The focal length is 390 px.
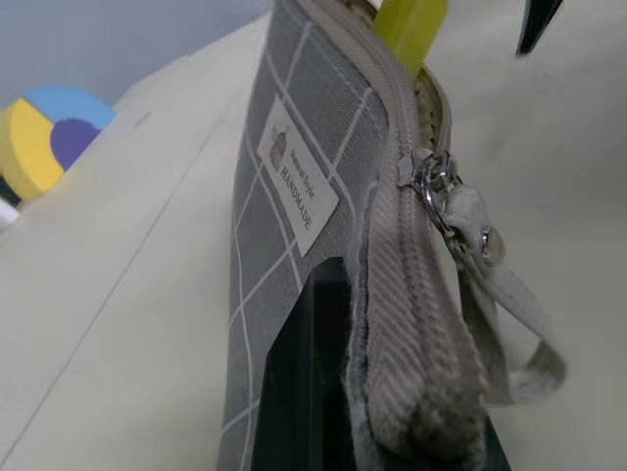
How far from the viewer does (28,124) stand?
0.518 m

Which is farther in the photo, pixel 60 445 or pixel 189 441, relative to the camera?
pixel 60 445

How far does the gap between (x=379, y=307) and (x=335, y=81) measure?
7.7 cm

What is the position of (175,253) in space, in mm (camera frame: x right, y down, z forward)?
(-88, 11, 245)

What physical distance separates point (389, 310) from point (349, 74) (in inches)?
2.90

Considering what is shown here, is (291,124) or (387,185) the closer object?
(387,185)

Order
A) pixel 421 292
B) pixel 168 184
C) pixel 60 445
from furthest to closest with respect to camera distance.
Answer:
pixel 168 184, pixel 60 445, pixel 421 292

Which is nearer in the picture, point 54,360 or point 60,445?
point 60,445

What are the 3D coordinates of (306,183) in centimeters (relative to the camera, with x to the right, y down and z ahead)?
(-0.3, -1.7, 12.7)

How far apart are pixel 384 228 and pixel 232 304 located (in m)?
0.120

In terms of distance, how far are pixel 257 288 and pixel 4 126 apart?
555mm

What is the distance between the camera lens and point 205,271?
0.699 feet

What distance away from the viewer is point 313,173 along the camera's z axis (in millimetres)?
123

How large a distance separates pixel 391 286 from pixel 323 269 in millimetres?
19

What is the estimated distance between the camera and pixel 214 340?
0.170m

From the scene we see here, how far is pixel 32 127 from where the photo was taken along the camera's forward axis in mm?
522

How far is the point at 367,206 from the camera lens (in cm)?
7.7

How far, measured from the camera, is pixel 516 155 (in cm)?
16.0

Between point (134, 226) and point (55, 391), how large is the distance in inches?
5.29

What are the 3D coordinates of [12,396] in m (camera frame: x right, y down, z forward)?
(-0.179, 0.095, 0.225)

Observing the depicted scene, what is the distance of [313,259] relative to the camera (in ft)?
0.374

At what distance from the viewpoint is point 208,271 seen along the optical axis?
213 mm

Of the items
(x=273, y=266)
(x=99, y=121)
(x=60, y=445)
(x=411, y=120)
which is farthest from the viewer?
(x=99, y=121)
